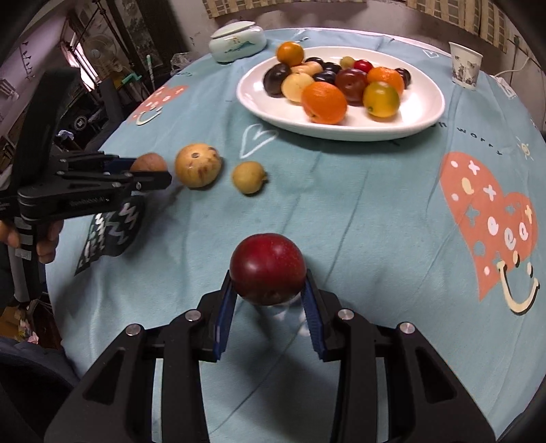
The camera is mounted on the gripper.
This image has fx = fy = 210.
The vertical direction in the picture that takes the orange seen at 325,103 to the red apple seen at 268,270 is down.
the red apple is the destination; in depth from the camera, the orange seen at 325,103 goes closer
